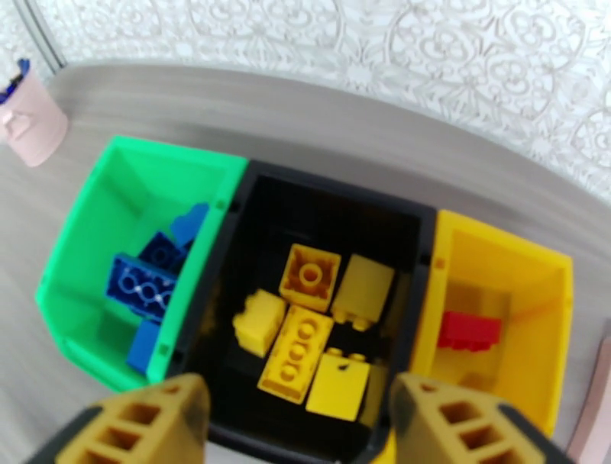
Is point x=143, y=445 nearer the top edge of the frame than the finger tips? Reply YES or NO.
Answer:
NO
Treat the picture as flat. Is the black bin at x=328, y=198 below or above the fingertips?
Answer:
Above
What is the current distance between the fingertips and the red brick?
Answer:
15.2 cm
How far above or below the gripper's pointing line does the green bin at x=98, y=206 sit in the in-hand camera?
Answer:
Up by 1.0 cm
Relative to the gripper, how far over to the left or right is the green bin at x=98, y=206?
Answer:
Left by 15.8 cm
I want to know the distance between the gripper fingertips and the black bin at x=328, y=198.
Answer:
12.2 cm
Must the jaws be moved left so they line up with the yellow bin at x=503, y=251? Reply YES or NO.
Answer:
NO
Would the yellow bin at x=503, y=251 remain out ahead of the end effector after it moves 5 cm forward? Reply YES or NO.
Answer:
YES
